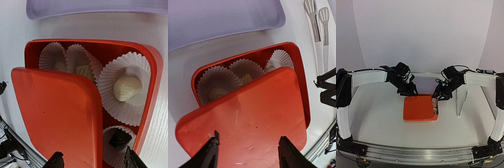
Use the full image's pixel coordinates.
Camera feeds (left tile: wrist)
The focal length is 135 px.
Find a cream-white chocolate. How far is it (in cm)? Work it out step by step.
Pixel: (127, 88)
Edge pixels: (114, 94), (139, 79)
Size in the image = √((139 − 114)² + (94 − 79)²) = 29 px
Actual size ≈ 3.5 cm
Depth = focal length × actual size ÷ size in the image = 135 × 3.5 ÷ 29 = 16.3 cm
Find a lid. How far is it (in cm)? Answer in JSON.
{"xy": [57, 120], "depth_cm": 15.4}
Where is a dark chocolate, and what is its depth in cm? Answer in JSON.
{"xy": [119, 139], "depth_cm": 18.3}
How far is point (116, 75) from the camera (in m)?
0.16
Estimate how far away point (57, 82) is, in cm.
13.2
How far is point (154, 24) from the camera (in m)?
0.13
